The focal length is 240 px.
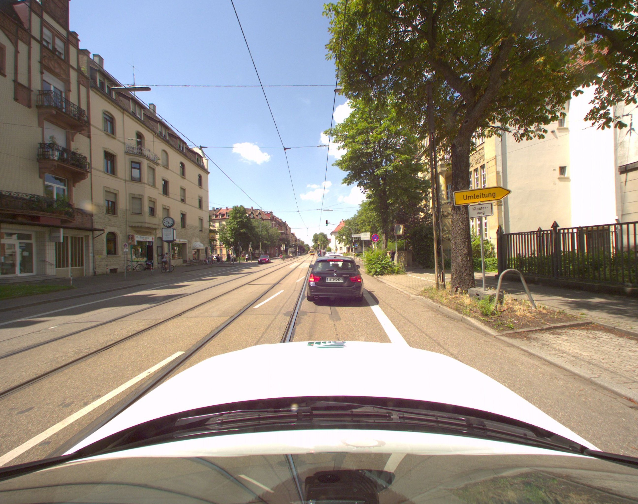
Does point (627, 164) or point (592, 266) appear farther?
point (627, 164)

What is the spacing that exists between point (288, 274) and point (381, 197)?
8.47 meters

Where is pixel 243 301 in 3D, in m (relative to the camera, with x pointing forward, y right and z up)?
(7.79, -2.60, -1.62)

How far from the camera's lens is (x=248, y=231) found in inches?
2280

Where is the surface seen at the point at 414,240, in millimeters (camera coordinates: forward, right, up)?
(18118, 6943, 725)

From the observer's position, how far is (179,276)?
20.7 m

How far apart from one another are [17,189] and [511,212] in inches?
1304

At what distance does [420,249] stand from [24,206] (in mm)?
25886

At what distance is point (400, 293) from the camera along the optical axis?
9226 millimetres

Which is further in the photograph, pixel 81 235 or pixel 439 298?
pixel 81 235

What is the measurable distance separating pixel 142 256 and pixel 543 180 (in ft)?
122

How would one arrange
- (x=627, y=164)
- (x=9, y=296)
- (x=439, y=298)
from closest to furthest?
(x=439, y=298) → (x=9, y=296) → (x=627, y=164)

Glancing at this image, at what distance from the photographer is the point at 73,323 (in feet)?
18.9

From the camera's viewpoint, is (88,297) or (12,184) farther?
(12,184)

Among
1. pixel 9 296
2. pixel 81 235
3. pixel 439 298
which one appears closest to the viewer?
pixel 439 298

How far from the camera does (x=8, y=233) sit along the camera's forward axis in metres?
14.2

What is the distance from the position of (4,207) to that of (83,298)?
9.86 m

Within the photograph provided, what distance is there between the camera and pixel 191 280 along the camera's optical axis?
1616 centimetres

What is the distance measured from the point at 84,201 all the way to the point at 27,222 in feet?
16.3

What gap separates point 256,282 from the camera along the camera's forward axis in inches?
515

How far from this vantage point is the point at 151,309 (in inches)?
267

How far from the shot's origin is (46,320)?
20.4ft

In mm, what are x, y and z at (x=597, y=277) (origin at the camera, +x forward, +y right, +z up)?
(8793, 10078, -997)
